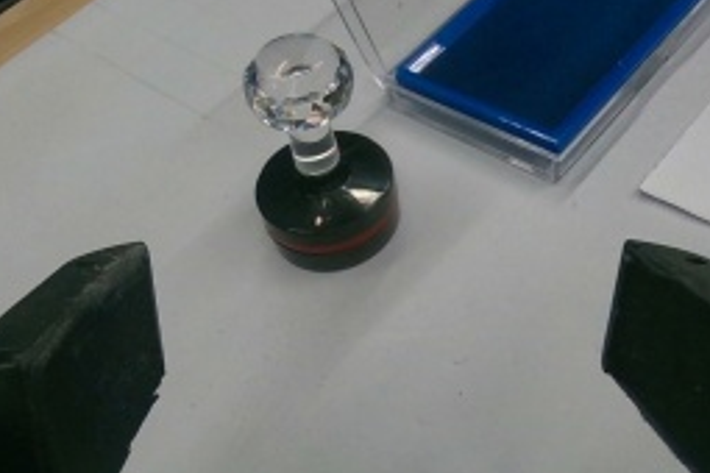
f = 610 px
the faceted crystal handle range from camera: 18 centimetres
width of the faceted crystal handle: 3 centimetres
length estimate for the faceted crystal handle: 5 centimetres
